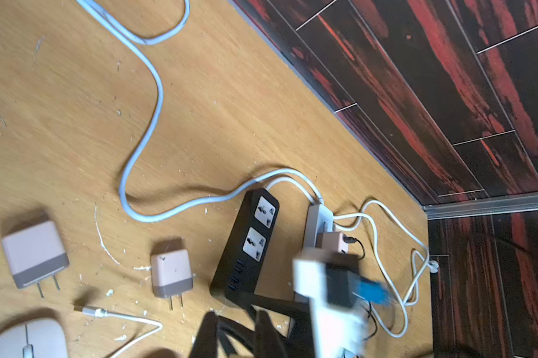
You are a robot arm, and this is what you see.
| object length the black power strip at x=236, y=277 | 15.7 cm |
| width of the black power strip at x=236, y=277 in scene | 5.6 cm |
